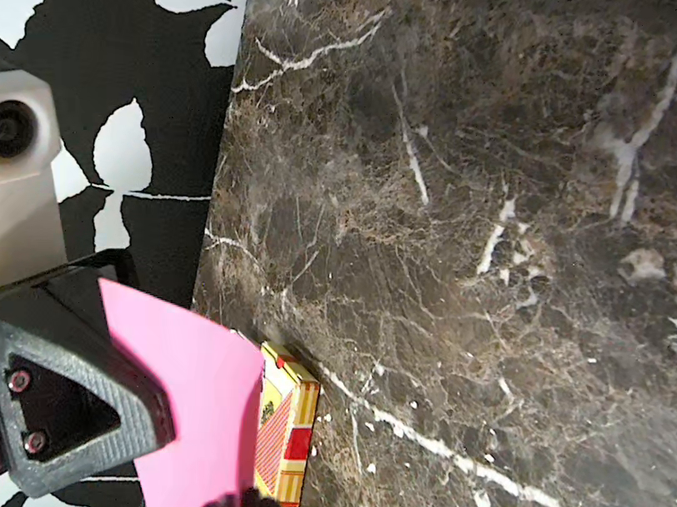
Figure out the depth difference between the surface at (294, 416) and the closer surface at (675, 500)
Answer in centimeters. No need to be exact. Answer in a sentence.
From the viewpoint, the surface at (294, 416) is farther than the surface at (675, 500) by approximately 19 cm.
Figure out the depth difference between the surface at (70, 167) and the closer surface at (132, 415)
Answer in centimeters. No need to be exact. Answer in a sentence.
From the viewpoint, the surface at (70, 167) is farther than the surface at (132, 415) by approximately 47 cm.
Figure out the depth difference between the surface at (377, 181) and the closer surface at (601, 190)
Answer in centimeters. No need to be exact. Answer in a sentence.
From the viewpoint, the surface at (377, 181) is farther than the surface at (601, 190) by approximately 13 cm.
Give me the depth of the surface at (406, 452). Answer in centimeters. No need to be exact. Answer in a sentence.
The range from the camera to the surface at (406, 452) is 35 cm.
